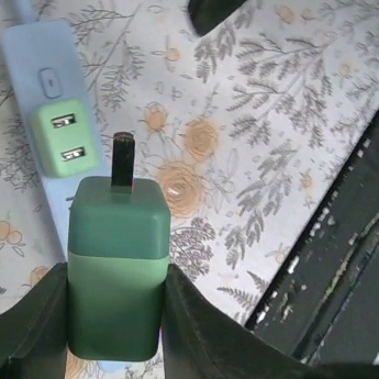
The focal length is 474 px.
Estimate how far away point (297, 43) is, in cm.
36.8
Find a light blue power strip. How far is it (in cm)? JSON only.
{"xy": [43, 69], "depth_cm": 28.9}
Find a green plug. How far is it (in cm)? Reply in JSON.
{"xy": [118, 258], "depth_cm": 12.2}
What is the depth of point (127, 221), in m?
0.121
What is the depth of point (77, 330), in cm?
12.8
